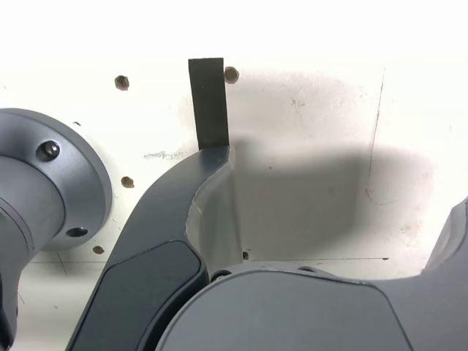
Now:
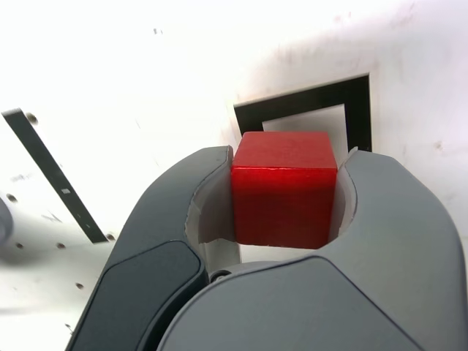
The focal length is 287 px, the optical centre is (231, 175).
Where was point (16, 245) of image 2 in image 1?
[94, 249]
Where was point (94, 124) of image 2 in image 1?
[319, 102]
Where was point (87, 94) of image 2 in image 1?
[335, 59]
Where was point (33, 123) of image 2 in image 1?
[228, 81]
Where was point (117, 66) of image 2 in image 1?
[401, 31]
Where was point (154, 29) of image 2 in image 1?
out of view
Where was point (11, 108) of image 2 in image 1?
[208, 53]
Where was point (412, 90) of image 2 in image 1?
out of view
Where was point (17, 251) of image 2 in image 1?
[90, 257]
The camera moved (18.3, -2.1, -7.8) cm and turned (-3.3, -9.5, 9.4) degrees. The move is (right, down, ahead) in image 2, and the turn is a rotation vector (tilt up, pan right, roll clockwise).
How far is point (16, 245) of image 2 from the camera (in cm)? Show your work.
Match in image 1: (94, 249)
Lens distortion: small
Without the rotation = (94, 249) rotated by (3.3, 9.5, -9.4) degrees = (161, 244)
Disparity in x = 161 - 16 = 145 px
Pixels from centre = 161 - 231 = -70 px
Depth = (focal length * move right - pixels from centre * move ahead) / disparity = (287 * 18.3 - (-70) * (-7.8)) / 145 = (5252.1 - 546) / 145 = 4706.1 / 145 = 32.5 cm
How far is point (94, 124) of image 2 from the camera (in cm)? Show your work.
Match in image 1: (319, 102)
Lens distortion: small
Without the rotation = (319, 102) rotated by (3.3, 9.5, -9.4) degrees = (360, 60)
Disparity in x = 360 - 94 = 266 px
Pixels from centre = 360 - 231 = 129 px
Depth = (focal length * move right - pixels from centre * move ahead) / disparity = (287 * 18.3 - 129 * (-7.8)) / 266 = (5252.1 - (-1006.2)) / 266 = 6258.3 / 266 = 23.5 cm
